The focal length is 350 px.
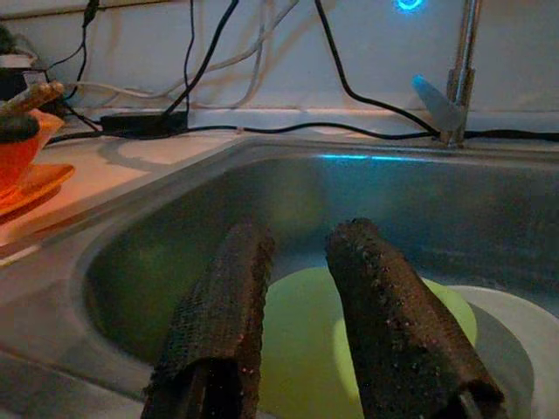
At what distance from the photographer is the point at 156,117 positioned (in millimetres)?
557

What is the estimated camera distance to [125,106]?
0.619 m

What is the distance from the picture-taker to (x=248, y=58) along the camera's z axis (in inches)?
19.94

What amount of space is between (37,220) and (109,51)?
437mm

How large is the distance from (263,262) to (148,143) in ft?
1.558

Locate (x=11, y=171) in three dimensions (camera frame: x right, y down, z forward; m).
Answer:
(-0.199, -0.026, 0.259)

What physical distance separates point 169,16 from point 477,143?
469mm

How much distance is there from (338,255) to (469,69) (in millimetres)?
395

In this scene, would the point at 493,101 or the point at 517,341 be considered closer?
the point at 517,341

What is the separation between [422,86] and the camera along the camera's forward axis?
38.1 centimetres

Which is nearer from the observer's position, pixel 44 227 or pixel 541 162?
pixel 44 227

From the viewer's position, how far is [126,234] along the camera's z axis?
0.251 meters

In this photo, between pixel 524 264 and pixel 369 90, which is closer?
pixel 524 264

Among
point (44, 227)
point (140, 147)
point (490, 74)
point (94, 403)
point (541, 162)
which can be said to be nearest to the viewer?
point (94, 403)

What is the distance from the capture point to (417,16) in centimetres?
41.0

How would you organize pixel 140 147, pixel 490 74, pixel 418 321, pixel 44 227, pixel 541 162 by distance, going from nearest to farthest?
pixel 418 321, pixel 44 227, pixel 541 162, pixel 490 74, pixel 140 147

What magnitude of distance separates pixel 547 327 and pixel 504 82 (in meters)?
0.297

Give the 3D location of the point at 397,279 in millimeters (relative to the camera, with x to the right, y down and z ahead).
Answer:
(24, 15, 69)

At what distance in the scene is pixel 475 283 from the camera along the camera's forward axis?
16.29 inches

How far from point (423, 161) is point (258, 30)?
0.936ft

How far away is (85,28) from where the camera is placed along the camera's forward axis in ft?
1.935

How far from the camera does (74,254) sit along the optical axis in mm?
210

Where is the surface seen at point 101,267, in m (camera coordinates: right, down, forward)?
(-0.111, 0.038, 0.217)
